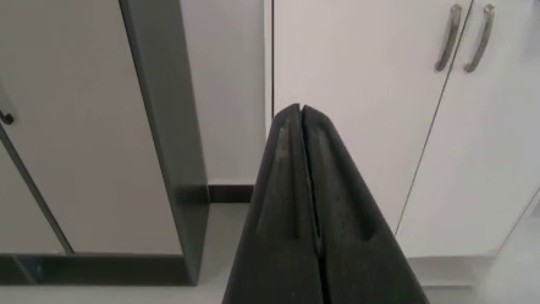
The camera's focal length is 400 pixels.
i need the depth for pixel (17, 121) 0.668 meters
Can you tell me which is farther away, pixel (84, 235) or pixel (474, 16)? pixel (84, 235)
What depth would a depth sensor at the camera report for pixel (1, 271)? 1.024 meters
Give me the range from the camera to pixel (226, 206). 1.201 meters
